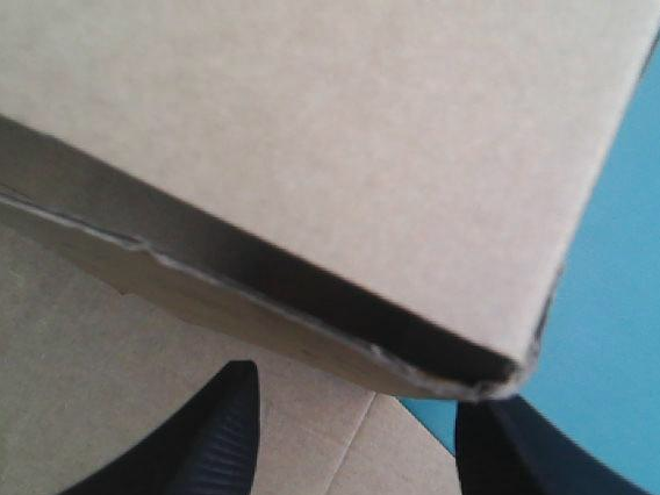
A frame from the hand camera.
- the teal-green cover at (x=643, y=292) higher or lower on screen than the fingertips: Higher.
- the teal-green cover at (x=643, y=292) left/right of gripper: Right.
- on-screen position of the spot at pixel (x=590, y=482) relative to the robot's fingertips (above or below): Below.
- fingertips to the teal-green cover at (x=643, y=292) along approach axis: 0.148 m.
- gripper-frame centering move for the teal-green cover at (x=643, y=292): Right 0.137 m; down 0.042 m.
